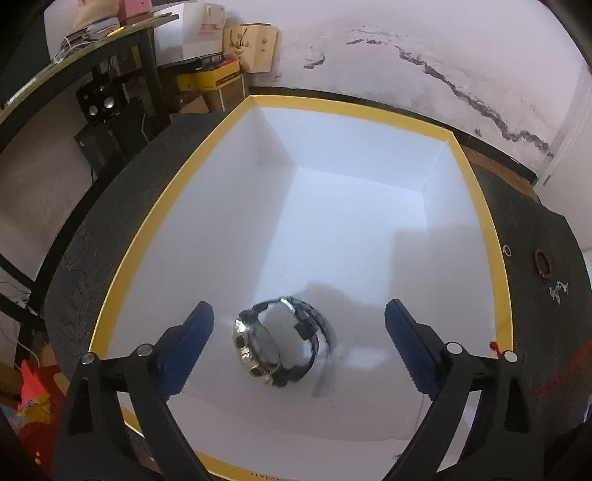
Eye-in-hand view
Of the spot at pixel (284, 124) and the spot at pixel (332, 356), the one with the larger depth is the spot at pixel (284, 124).
Of the spot at pixel (358, 312) and the spot at pixel (347, 381), the one with the larger depth is the spot at pixel (358, 312).
Of the spot at pixel (292, 428) and the spot at pixel (320, 144), the one with the larger depth is the spot at pixel (320, 144).
The scene depth at the spot at pixel (298, 262) is 22 cm.
The spot at pixel (358, 312) lies at a distance from the spot at pixel (320, 144) of about 20 cm.
The Euclidean distance from the spot at pixel (284, 124) to the spot at pixel (347, 381) measures 28 cm.
From the spot at pixel (332, 356) to the spot at pixel (292, 428) it is 7 cm.
